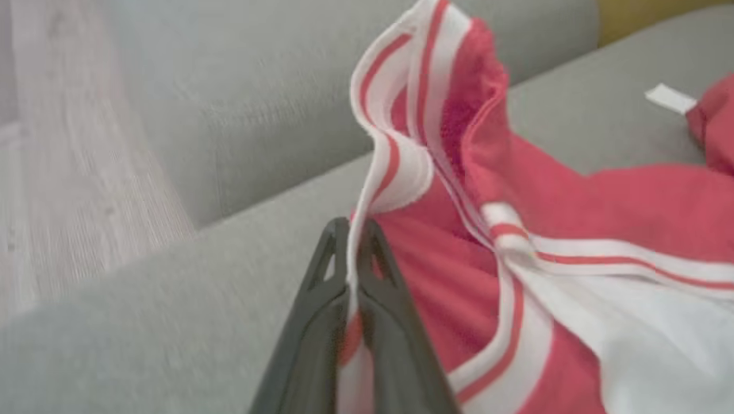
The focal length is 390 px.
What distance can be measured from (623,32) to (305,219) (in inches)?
22.66

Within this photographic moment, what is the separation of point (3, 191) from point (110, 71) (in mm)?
355

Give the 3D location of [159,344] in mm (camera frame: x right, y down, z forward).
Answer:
(-94, 62, 171)

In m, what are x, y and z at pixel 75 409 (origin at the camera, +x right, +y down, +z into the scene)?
(-0.120, 0.084, 0.152)

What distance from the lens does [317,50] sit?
1.170ft

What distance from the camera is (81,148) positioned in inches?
28.46

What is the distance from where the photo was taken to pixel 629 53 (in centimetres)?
36.8

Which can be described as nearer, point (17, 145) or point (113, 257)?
point (113, 257)

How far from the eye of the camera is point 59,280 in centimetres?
57.3

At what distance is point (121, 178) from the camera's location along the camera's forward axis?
0.69 metres

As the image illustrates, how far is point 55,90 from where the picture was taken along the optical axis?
0.81 meters

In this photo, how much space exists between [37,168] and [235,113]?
24.56 inches

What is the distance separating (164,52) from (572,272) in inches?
15.35

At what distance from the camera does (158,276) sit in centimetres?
20.1

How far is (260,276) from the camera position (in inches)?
7.84

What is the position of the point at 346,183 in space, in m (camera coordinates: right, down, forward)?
(-0.014, -0.016, 0.265)

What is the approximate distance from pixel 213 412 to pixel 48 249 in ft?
2.10

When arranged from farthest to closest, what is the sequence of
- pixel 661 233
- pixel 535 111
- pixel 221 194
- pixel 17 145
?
1. pixel 17 145
2. pixel 221 194
3. pixel 535 111
4. pixel 661 233

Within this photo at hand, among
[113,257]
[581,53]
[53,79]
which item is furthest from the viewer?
[53,79]

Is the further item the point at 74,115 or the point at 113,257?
the point at 74,115

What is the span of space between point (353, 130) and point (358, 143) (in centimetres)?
1.4

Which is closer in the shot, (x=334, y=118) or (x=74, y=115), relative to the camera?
(x=334, y=118)

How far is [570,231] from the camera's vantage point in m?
0.20
